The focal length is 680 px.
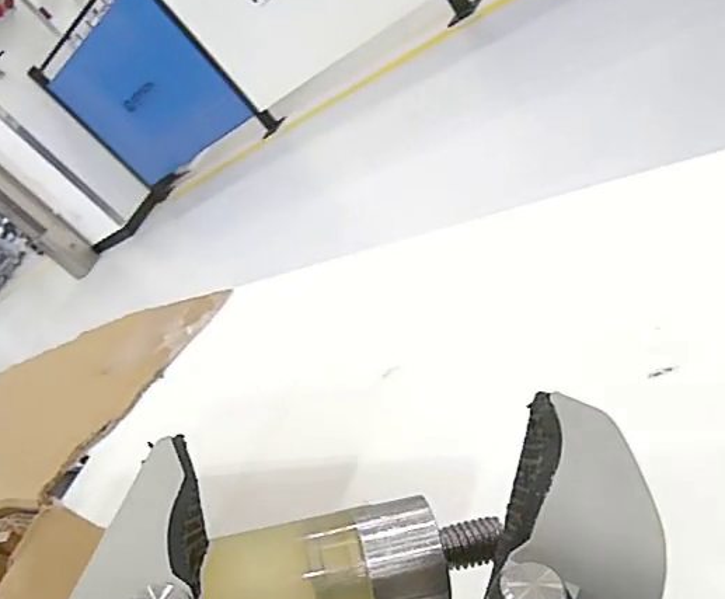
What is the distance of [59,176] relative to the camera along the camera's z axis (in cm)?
444.5

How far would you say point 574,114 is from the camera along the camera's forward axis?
1.936 m

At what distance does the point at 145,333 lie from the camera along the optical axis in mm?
290

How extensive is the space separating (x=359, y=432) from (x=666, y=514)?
0.207m

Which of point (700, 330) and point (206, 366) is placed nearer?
point (700, 330)

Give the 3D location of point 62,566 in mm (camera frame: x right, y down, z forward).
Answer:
(-93, 80, 192)

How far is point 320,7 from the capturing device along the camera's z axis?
3.259 m

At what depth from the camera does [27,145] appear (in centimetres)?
434.0

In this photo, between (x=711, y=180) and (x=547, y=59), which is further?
(x=547, y=59)

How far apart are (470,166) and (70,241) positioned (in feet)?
11.380

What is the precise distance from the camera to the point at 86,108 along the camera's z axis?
434.7cm

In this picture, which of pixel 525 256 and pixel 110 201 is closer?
pixel 525 256

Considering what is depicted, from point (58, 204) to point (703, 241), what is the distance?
4.836 m

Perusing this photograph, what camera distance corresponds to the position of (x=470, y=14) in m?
3.009

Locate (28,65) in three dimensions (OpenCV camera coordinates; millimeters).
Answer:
(-2037, -1379, 4347)

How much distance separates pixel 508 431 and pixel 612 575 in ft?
0.806

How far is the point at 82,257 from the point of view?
4745 mm

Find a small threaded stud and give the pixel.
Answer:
[349, 573]
